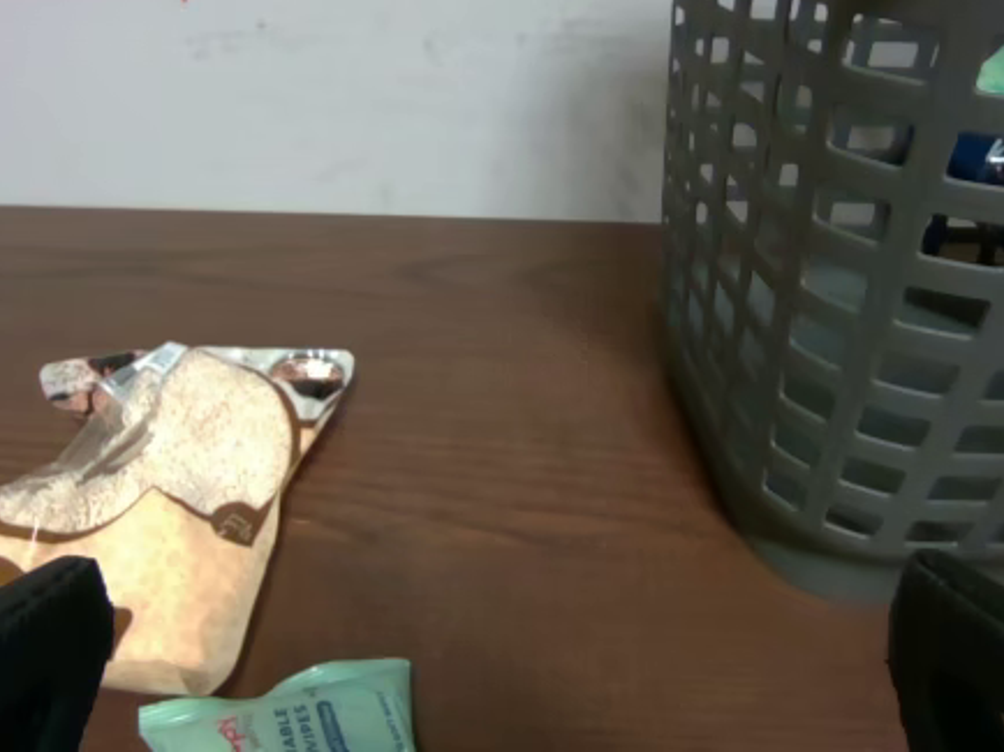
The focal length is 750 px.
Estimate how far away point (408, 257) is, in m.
0.55
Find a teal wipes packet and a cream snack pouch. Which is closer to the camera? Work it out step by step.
Teal wipes packet: pixel (336, 709), depth ≈ 22.6 cm
Cream snack pouch: pixel (151, 498), depth ≈ 31.0 cm
Compare the depths: 22.6 < 31.0
Closer: teal wipes packet
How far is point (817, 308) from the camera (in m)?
0.24
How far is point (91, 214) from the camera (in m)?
0.61
